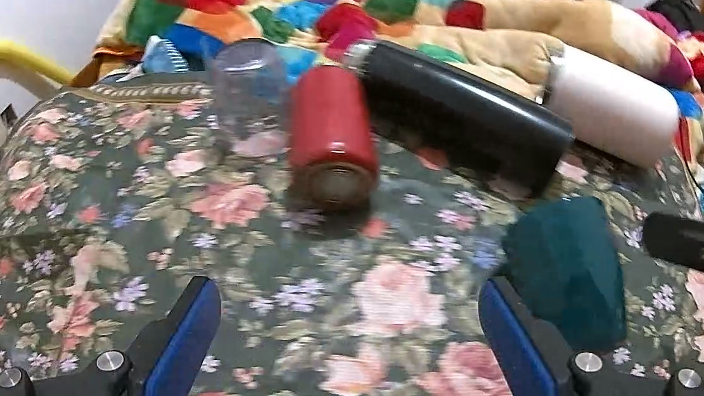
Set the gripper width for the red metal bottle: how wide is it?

approximately 5.7 centimetres

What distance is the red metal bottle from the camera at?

approximately 24.6 centimetres

